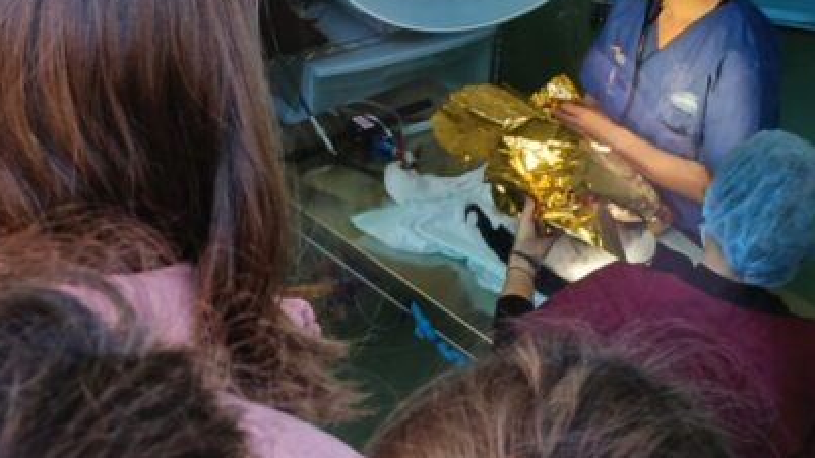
Using depth, how far is the blue surgical cap located at (771, 206) from the gold foil blanket located at (545, 161)?
Answer:
0.63 m
How far does the gold foil blanket lie from the point of view of this shot?
Answer:
4.43 m
